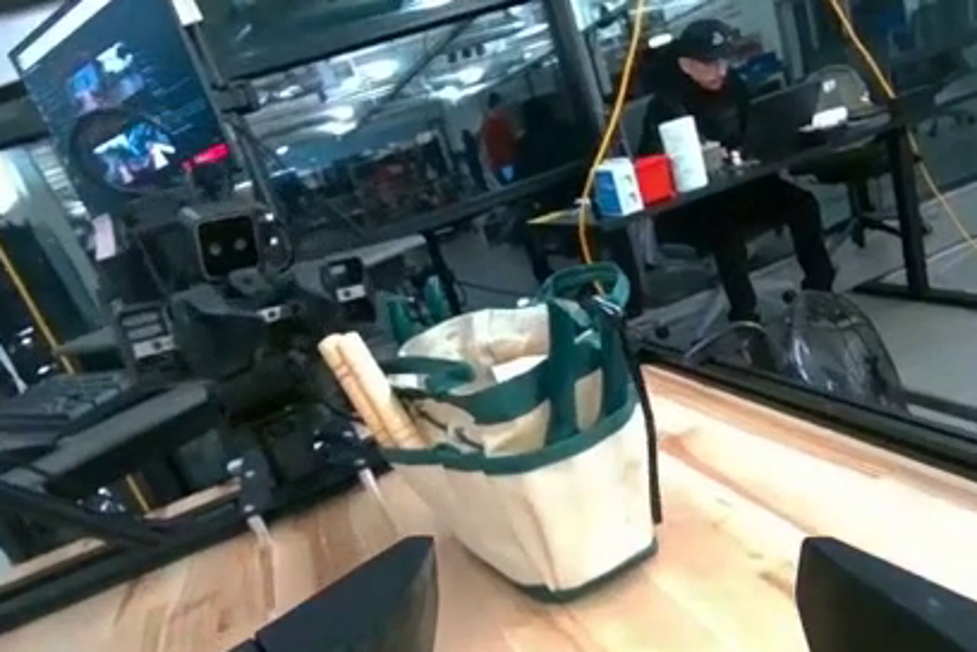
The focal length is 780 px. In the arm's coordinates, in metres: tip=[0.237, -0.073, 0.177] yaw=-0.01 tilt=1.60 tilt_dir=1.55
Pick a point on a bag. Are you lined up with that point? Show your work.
Bag: at (520, 391)
Spot straight below the gripper: below the image
Offset right in the image ≈ -0.048 m
Offset up in the image ≈ 0.299 m
Image right, in the arm's axes = (cos(yaw), sin(yaw)) = (cos(-0.01), sin(-0.01)) = (1.000, -0.010)
Image up, in the arm's axes = (-sin(yaw), cos(yaw)) = (0.010, 1.000)
Move = offset right × image right + offset up × image up = -0.048 × (1.000, -0.010) + 0.299 × (0.010, 1.000) = (-0.045, 0.299) m
Goal = tip + move = (0.237, -0.073) + (-0.045, 0.299) = (0.192, 0.226) m
Length of the move = √((-0.045)² + 0.299²) = 0.302 m
Lined up (within 0.02 m)? 0.302 ≥ 0.02, so no
